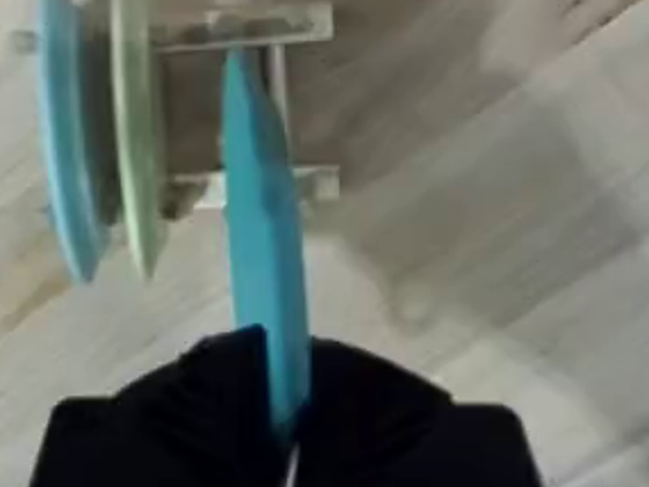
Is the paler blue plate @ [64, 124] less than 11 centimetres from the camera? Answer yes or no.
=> no
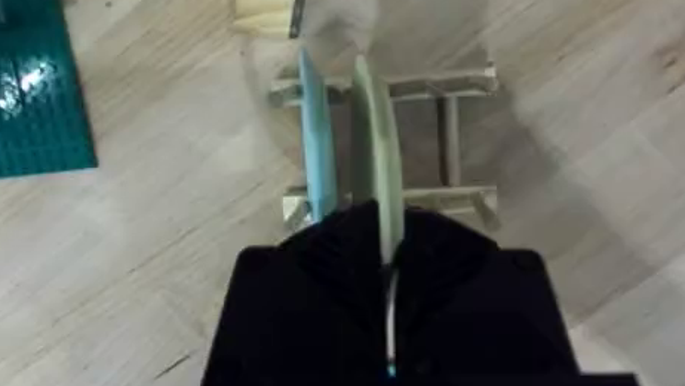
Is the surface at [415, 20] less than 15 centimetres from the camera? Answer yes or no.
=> no
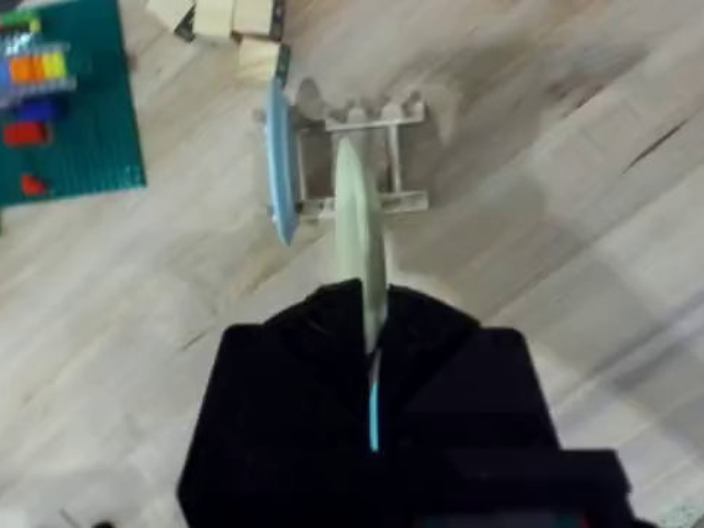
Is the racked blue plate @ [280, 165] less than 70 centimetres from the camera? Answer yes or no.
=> yes
